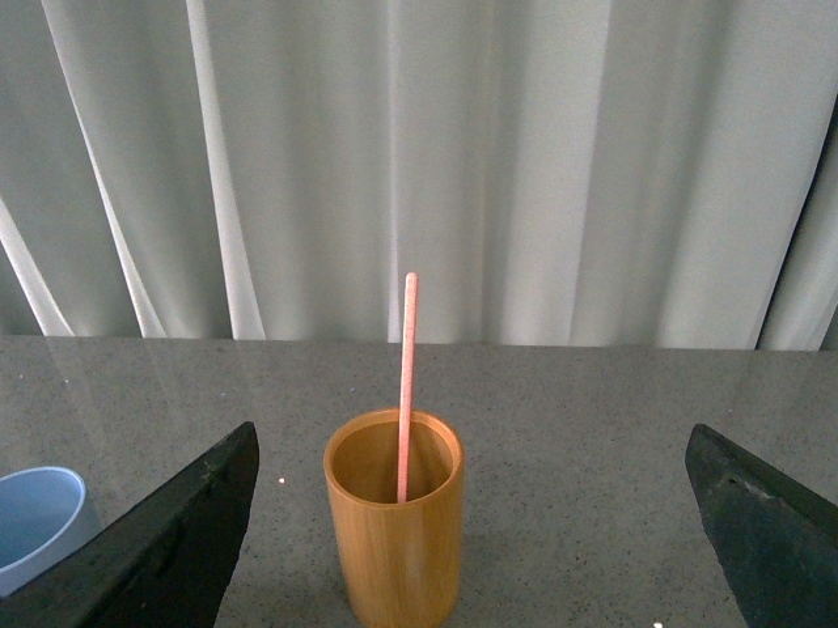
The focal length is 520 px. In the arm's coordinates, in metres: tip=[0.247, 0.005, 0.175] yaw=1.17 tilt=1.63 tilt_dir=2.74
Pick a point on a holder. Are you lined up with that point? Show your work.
Holder: pixel (393, 514)
Going straight down, the gripper lands: below the picture
Offset right in the picture ≈ -0.026 m
Offset up in the picture ≈ 0.123 m
Picture right, in the arm's axes = (cos(yaw), sin(yaw)) = (cos(1.17), sin(1.17)) = (0.390, 0.921)
Picture up, in the arm's axes = (-sin(yaw), cos(yaw)) = (-0.921, 0.390)
Move = offset right * picture right + offset up * picture up = -0.026 * (0.390, 0.921) + 0.123 * (-0.921, 0.390) = (-0.123, 0.024) m
Target = tip + move = (0.247, 0.005) + (-0.123, 0.024) = (0.124, 0.029) m
Length of the move = sqrt((-0.123)^2 + 0.024^2) = 0.125 m
Lined up (within 0.02 m)? 0.125 >= 0.02, so no
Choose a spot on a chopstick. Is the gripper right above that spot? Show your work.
Chopstick: pixel (407, 382)
Going straight down, the gripper lands: below the picture
Offset right in the picture ≈ -0.019 m
Offset up in the picture ≈ 0.201 m
Picture right, in the arm's axes = (cos(yaw), sin(yaw)) = (cos(1.17), sin(1.17)) = (0.390, 0.921)
Picture up, in the arm's axes = (-sin(yaw), cos(yaw)) = (-0.921, 0.390)
Move = offset right * picture right + offset up * picture up = -0.019 * (0.390, 0.921) + 0.201 * (-0.921, 0.390) = (-0.193, 0.061) m
Target = tip + move = (0.247, 0.005) + (-0.193, 0.061) = (0.054, 0.066) m
Length of the move = sqrt((-0.193)^2 + 0.061^2) = 0.202 m
Lined up (within 0.02 m)? 0.202 >= 0.02, so no
